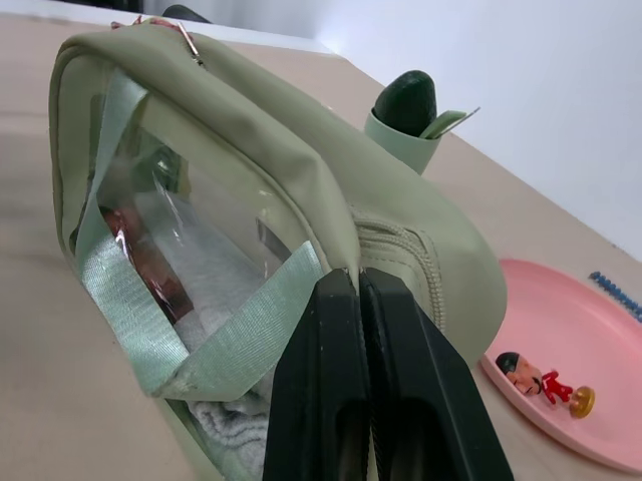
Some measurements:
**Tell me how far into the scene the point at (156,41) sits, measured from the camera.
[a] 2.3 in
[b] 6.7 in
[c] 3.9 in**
[b] 6.7 in

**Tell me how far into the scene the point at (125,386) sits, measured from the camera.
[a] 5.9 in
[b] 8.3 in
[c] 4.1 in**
[b] 8.3 in

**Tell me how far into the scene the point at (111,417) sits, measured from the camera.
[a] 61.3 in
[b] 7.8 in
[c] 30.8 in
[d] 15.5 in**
[b] 7.8 in

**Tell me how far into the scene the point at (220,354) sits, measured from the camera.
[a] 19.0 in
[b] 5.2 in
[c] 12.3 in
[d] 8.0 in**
[b] 5.2 in

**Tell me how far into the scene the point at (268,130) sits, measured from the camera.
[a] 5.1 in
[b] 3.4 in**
[a] 5.1 in

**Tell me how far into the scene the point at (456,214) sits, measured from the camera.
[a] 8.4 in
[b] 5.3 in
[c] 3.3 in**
[b] 5.3 in

